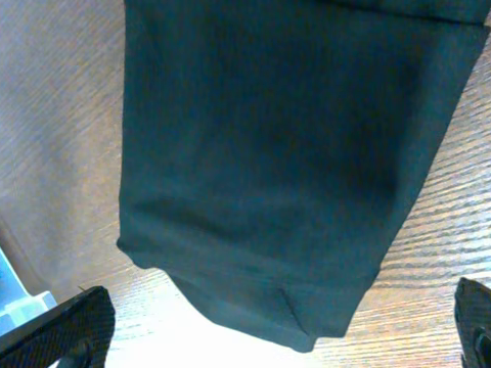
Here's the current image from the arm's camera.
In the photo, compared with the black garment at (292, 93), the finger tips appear lower.
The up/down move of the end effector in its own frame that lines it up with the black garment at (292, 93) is 4.5 centimeters up.
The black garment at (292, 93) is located 9.5 centimeters from the end effector's fingertips.
